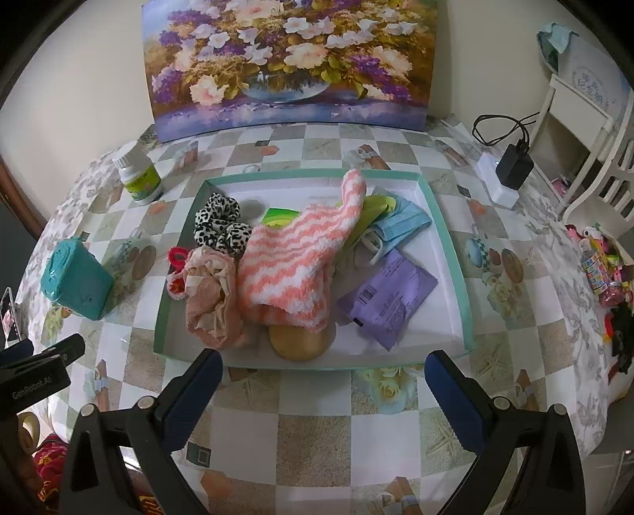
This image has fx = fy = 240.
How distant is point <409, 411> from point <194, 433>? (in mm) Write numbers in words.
two hundred two millimetres
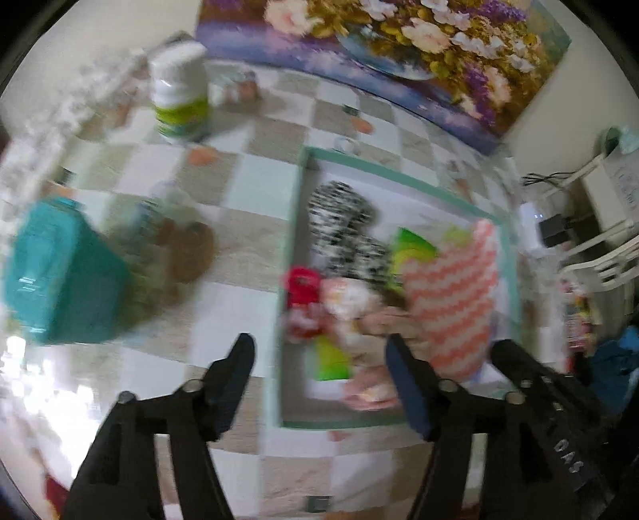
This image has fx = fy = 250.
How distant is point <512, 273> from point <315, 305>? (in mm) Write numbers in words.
two hundred eighty-three millimetres
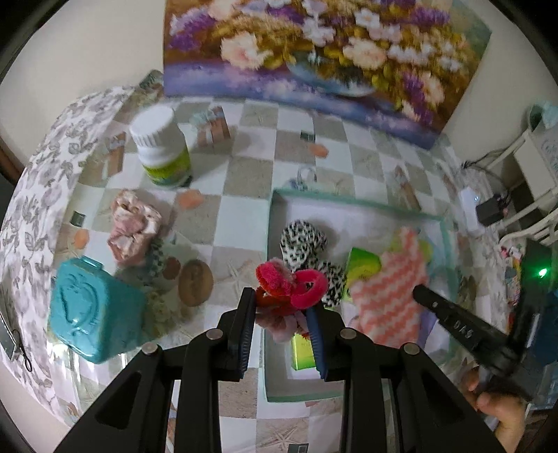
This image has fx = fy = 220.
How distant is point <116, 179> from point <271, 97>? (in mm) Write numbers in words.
two hundred ninety-seven millimetres
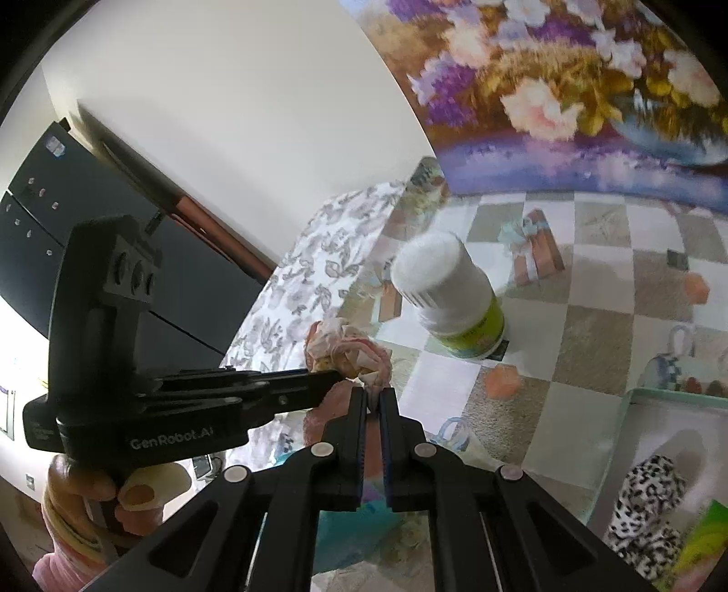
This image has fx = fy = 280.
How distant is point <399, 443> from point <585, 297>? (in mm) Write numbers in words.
two hundred three millimetres
